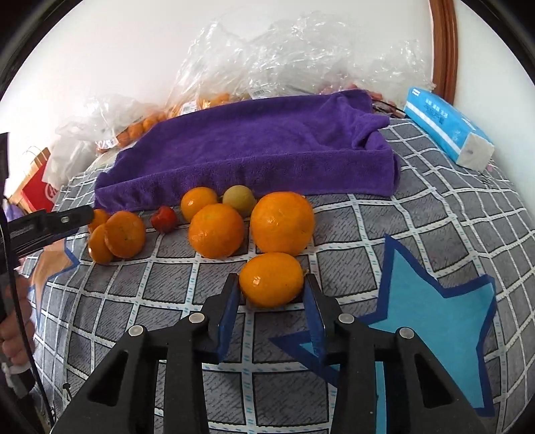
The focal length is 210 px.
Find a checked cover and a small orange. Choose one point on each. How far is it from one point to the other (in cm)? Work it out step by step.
Checked cover: at (187, 280), depth ≈ 13.5 cm
Small orange: at (268, 287), depth ≈ 10.3 cm
Gap in the image plane ≈ 5.8 cm
Depth gap = 13.5 - 10.3 = 3.2 cm
Total distance = √(gap in the image plane² + depth gap²) = √(5.8² + 3.2²) = 6.6 cm
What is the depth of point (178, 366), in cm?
4.8
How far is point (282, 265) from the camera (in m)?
0.108
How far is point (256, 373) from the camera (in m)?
0.086
